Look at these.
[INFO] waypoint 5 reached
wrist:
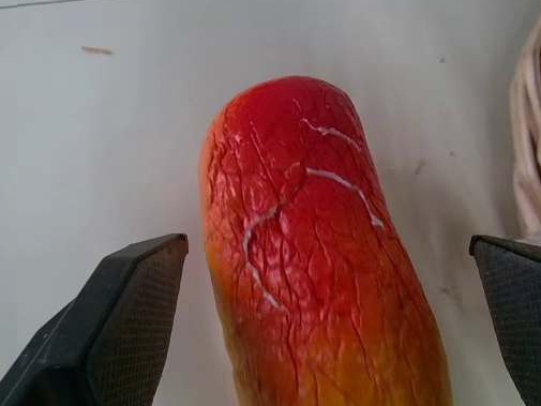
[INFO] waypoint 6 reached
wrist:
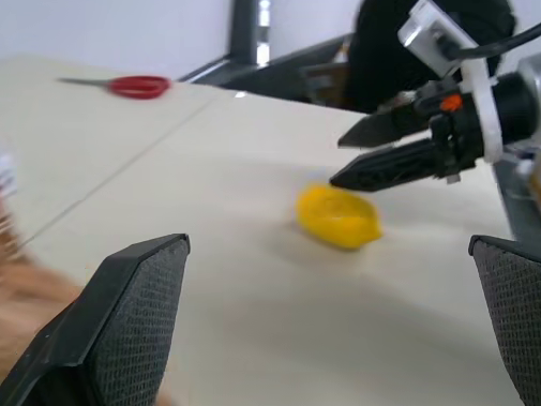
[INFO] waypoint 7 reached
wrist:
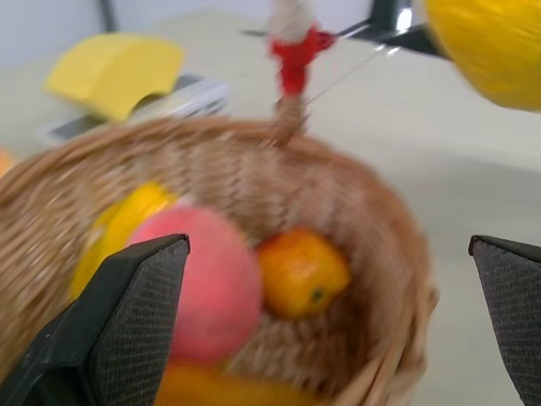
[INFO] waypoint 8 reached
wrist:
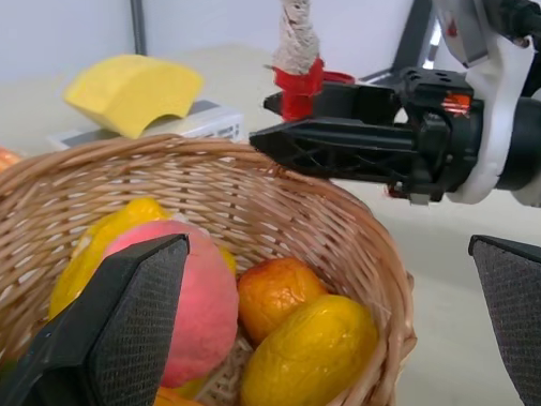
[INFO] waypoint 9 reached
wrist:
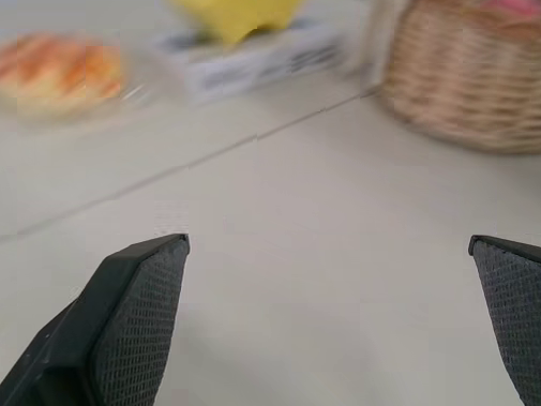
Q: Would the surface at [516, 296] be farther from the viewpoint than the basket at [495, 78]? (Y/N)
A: N.
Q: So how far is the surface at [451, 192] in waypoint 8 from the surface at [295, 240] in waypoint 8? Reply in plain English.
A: About 93mm apart.
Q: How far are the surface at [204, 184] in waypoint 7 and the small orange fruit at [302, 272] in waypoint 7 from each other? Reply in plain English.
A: ~85mm
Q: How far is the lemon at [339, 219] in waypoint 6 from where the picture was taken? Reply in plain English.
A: The camera is 336mm from the lemon at [339, 219] in waypoint 6.
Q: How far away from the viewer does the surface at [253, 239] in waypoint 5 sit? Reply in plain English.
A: The depth is 90mm.
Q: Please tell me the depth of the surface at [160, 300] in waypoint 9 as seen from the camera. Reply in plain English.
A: Depth: 84mm.
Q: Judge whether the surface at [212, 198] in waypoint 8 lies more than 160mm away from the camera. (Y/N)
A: Y.
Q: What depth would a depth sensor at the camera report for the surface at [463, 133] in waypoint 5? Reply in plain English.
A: About 148mm from the camera.
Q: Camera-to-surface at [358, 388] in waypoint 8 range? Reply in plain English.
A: Close to 119mm.
